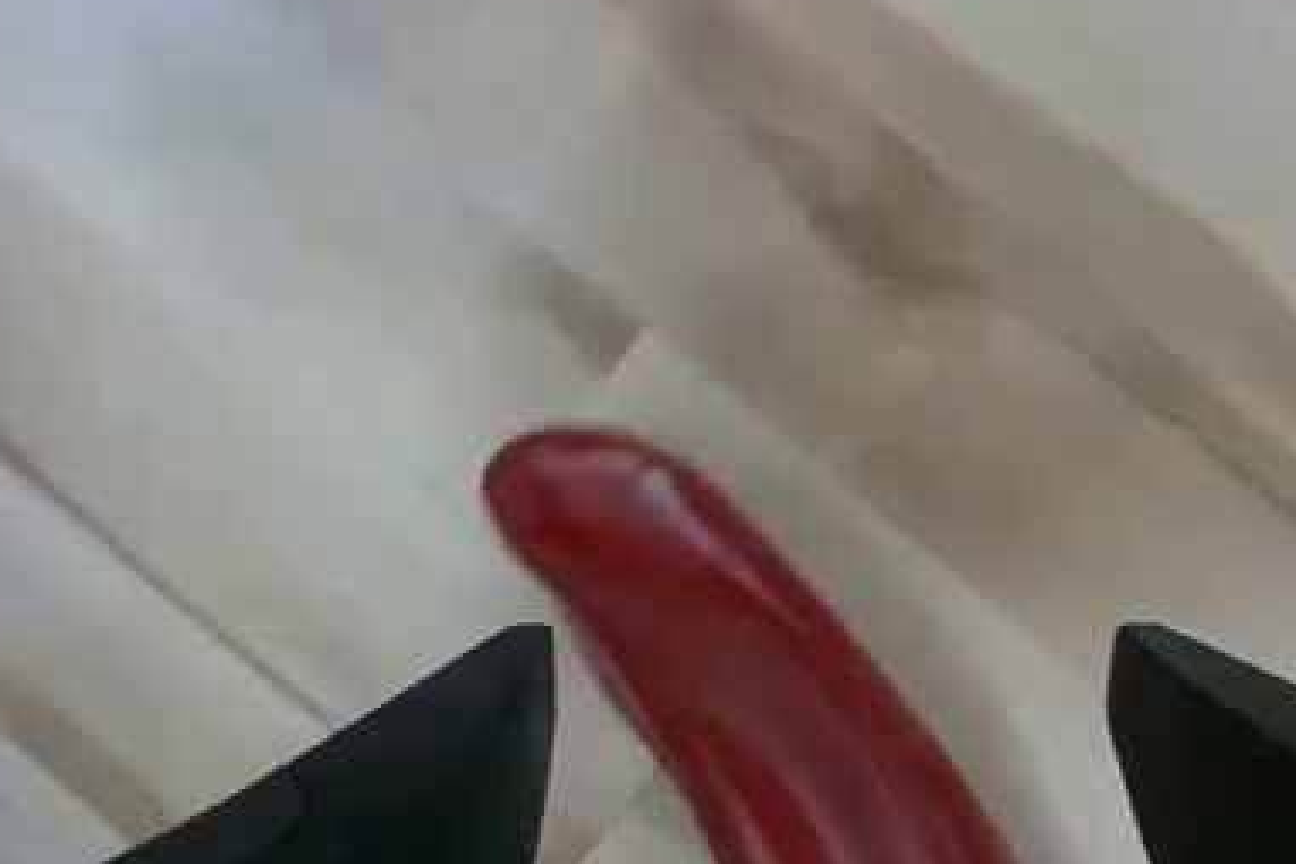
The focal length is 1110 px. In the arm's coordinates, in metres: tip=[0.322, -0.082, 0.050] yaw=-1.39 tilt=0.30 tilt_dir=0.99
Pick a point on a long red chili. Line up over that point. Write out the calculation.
Long red chili: at (770, 739)
Going straight down, the gripper lands at: (908, 562)
Gap right in the picture ≈ -0.016 m
Gap up in the picture ≈ -0.019 m
Picture right, in the arm's axes = (cos(yaw), sin(yaw)) = (cos(-1.39), sin(-1.39)) = (0.180, -0.984)
Picture up, in the arm's axes = (-sin(yaw), cos(yaw)) = (0.984, 0.180)
Move = gap right × picture right + gap up × picture up = -0.016 × (0.180, -0.984) + (-0.019) × (0.984, 0.180) = (-0.022, 0.012) m
Goal = tip + move = (0.322, -0.082) + (-0.022, 0.012) = (0.300, -0.070) m
Length of the move = √((-0.022)² + 0.012²) = 0.025 m
Lined up before the move (within 0.02 m)? 0.025 ≥ 0.02, so no
